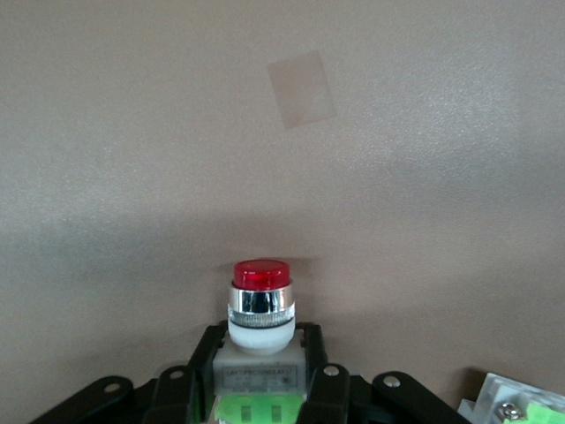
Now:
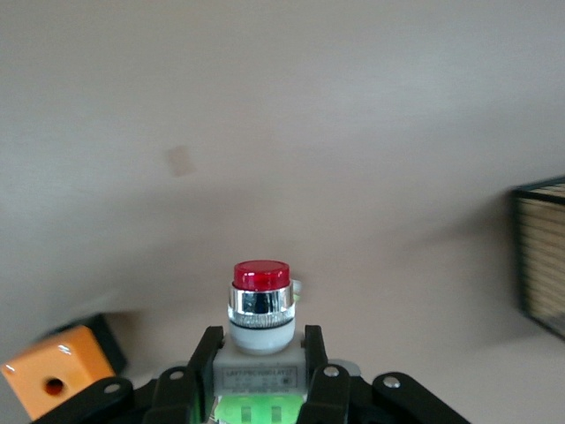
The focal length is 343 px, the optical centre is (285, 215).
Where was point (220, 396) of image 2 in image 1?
moved
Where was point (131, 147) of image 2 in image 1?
[191, 52]
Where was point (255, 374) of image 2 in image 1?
moved
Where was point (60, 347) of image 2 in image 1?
out of view
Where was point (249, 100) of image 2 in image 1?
out of view
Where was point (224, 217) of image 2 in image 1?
[395, 233]
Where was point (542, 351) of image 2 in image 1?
out of view
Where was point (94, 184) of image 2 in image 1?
[96, 136]
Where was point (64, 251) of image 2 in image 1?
[10, 292]
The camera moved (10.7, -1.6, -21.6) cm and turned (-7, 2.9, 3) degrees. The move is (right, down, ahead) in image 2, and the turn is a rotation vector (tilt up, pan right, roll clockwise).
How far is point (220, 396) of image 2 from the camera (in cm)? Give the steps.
In image 1: it moved, so can't triangulate
Depth ≈ 13.7 cm
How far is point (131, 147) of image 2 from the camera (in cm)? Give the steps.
In image 1: (191, 52)
Lens distortion: small
Corrected for the turn = (191, 52) rotated by (7, -2.9, -3) degrees = (154, 0)
Parallax in y = 0 - 147 = -147 px
Pixels from centre = 0 - 215 = -215 px
Depth = (focal length * move down - pixels from centre * move ahead) / parallax = (343 * (-1.6) - (-215) * (-21.6)) / (-147) = (-548.8 - 4644) / (-147) = -5192.8 / (-147) = 35.3 cm
